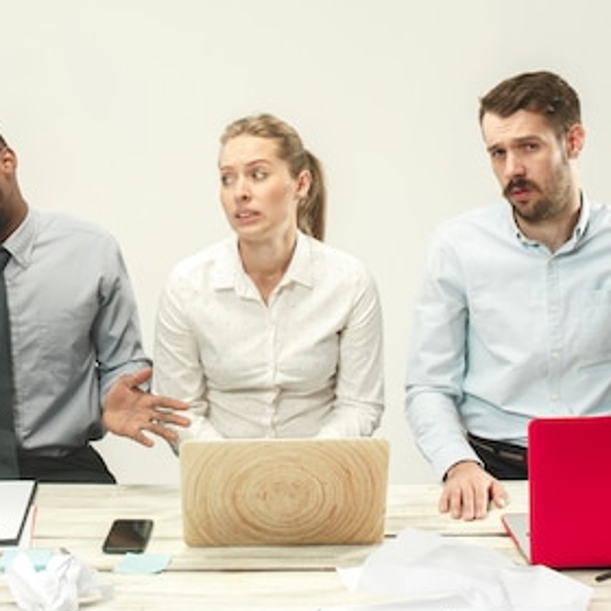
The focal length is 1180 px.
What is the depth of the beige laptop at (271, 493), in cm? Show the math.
Edge pixels: (179, 490), (389, 486)
True size parallel to the image plane ≈ 33.4 cm
Size in pixels = √((389 − 179)² + (490 − 486)²) = 210 px
Depth = focal length × true size / size in pixels = 1180 × 33.4 / 210 = 187.7 cm
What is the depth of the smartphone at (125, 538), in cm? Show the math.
Edge pixels: (105, 537), (151, 536)
True size parallel to the image plane ≈ 7.7 cm
Size in pixels = √((151 − 105)² + (537 − 536)²) = 46 px
Depth = focal length × true size / size in pixels = 1180 × 7.7 / 46 = 197.5 cm
